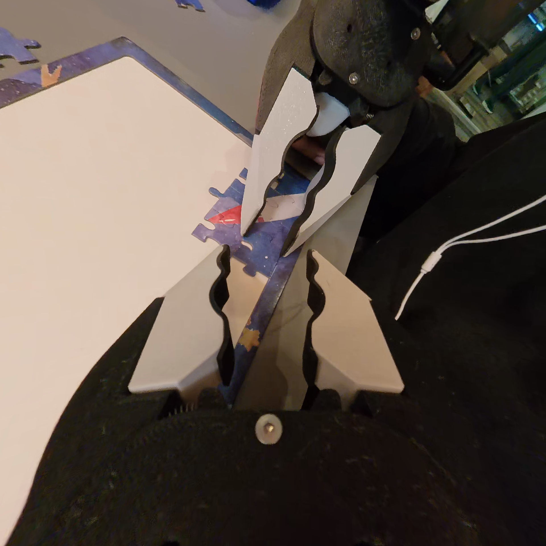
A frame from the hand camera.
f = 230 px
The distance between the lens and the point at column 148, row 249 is 141 mm.
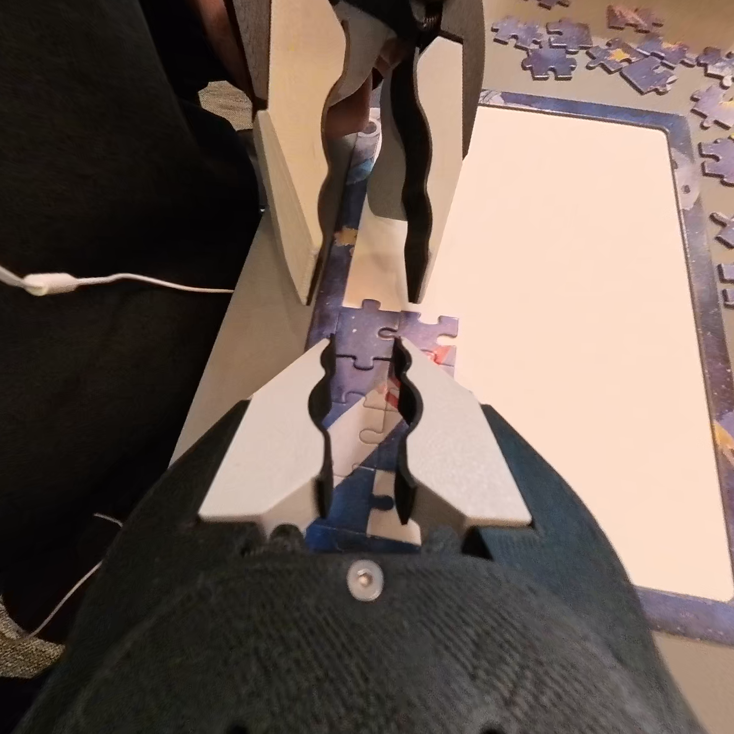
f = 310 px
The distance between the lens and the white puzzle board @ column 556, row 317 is 166 mm.
